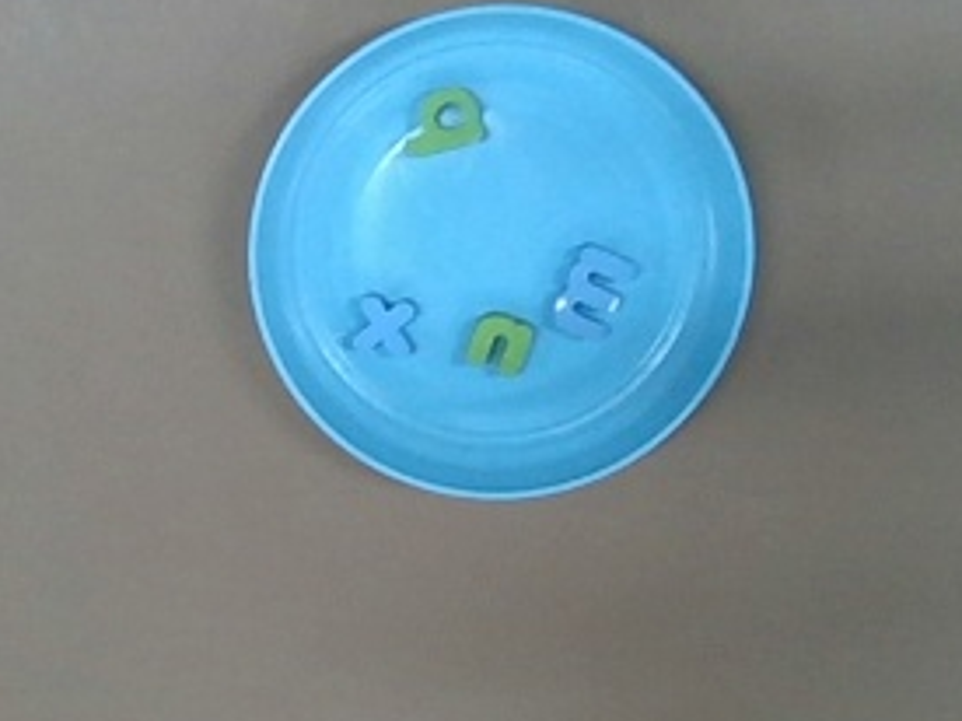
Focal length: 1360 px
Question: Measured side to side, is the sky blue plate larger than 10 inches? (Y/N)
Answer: N

